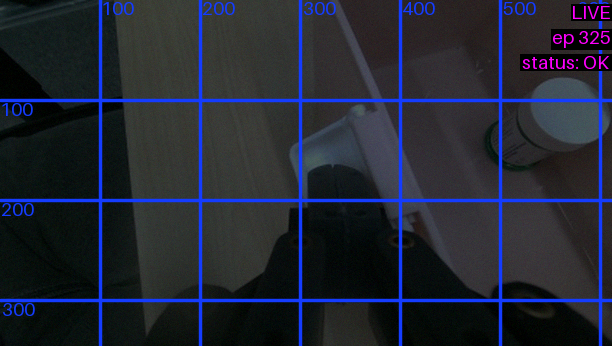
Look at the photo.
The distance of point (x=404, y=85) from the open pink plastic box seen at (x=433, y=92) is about 2.2 cm.
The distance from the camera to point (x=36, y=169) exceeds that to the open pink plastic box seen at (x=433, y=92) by 6.0 cm.
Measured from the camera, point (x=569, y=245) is 20.1 cm away.
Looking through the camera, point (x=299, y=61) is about 25.2 cm away.
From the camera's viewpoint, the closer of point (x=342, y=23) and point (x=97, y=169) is point (x=342, y=23).
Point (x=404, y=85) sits 24.0 cm from the camera.
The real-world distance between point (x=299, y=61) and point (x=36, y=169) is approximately 27.0 cm.
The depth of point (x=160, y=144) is 23.5 cm.
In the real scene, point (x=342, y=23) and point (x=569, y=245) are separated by 21.2 cm, point to point.
